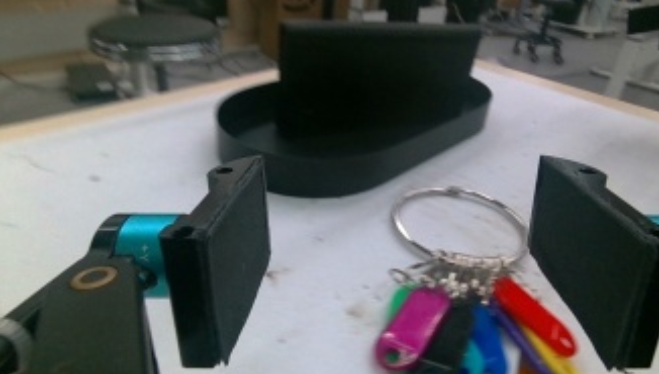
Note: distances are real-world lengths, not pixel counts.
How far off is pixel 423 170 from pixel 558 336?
17.4 cm

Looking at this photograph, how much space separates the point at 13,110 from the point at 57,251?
197.3 centimetres

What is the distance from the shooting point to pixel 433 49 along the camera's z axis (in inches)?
15.01

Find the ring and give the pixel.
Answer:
[459,223]

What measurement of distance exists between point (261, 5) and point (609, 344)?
2834mm

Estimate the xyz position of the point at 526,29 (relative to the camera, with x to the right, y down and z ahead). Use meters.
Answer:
(1.695, -1.357, 3.617)

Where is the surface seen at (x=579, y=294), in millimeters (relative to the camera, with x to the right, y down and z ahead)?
(52, 22, 87)

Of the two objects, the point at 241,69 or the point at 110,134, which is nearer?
the point at 110,134

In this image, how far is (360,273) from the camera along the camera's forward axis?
9.39 inches

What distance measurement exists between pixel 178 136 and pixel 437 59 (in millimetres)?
234

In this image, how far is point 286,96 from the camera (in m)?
0.353

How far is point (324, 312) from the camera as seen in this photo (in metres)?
0.214

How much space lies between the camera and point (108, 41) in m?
1.023

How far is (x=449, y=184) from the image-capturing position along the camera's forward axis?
32.8 cm

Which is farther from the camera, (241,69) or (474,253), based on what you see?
(241,69)

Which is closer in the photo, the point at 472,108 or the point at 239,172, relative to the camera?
the point at 239,172

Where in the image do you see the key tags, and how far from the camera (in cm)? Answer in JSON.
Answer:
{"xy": [463, 334], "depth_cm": 18.7}

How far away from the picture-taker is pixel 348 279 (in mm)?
234

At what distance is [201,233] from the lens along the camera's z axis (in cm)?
7.4
